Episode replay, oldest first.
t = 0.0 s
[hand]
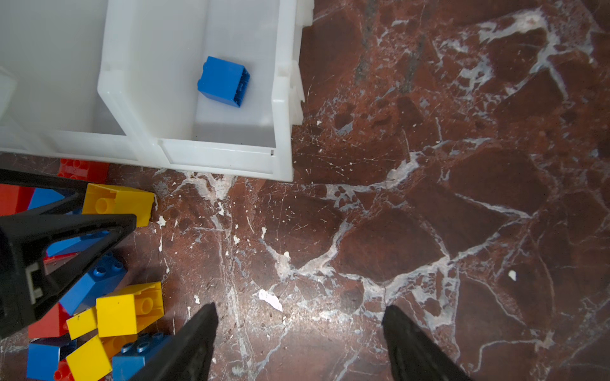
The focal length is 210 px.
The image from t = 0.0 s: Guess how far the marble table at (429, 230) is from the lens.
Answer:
approximately 18.3 cm
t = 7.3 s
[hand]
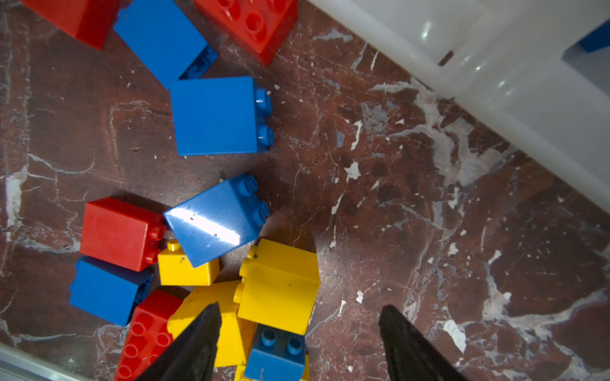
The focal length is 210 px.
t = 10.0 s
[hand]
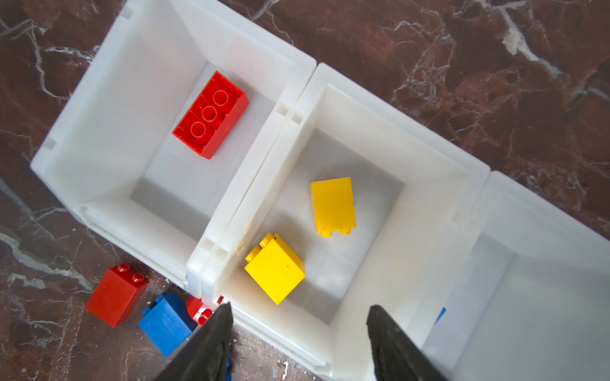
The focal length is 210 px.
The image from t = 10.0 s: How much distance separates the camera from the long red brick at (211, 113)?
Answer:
approximately 19.0 cm
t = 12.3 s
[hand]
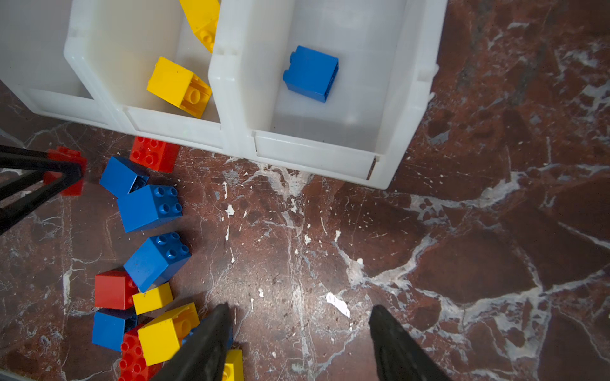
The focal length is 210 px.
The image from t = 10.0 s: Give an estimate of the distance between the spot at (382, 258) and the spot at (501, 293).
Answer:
approximately 12.5 cm
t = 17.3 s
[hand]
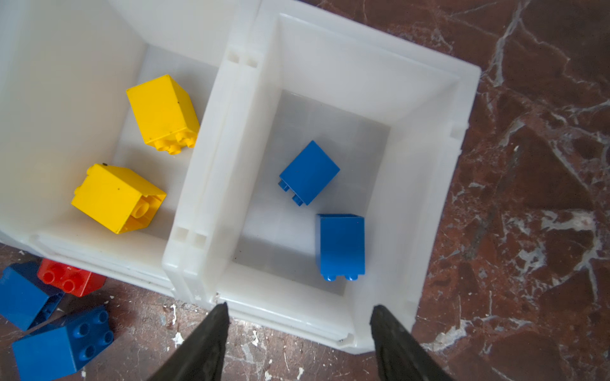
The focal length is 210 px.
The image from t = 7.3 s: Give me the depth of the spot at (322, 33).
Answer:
approximately 12.0 cm
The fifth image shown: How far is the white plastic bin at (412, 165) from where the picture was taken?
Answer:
approximately 13.2 cm
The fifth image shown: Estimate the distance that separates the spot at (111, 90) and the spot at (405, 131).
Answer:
approximately 22.2 cm
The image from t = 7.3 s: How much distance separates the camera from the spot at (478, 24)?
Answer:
approximately 7.9 cm
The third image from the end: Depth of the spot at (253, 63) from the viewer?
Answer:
approximately 15.6 cm
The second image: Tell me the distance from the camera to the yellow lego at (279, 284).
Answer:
approximately 11.5 cm
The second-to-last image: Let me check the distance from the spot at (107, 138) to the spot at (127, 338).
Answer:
approximately 20.4 cm
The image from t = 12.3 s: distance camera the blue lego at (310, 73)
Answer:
approximately 18.4 cm
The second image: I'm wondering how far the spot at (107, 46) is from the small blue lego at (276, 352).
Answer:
approximately 19.4 cm
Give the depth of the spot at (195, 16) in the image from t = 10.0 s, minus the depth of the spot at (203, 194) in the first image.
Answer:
-7.1 cm
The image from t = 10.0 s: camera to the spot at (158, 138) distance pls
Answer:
approximately 20.1 cm
